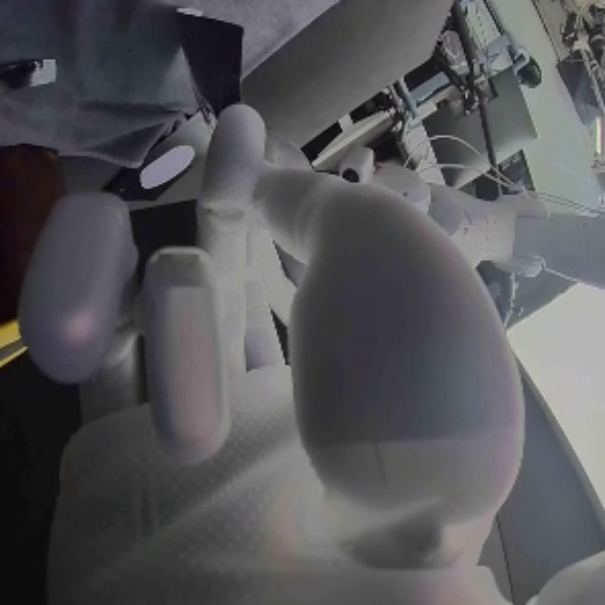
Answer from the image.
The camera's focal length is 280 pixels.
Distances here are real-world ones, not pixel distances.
The distance of the spot at x=503, y=46 from the spot at x=450, y=122 is about 0.42 m.
Of the spot at x=390, y=52 and the spot at x=517, y=119, the shallower in depth is the spot at x=390, y=52.
The photo places the spot at x=450, y=122 at a depth of 1.16 m.
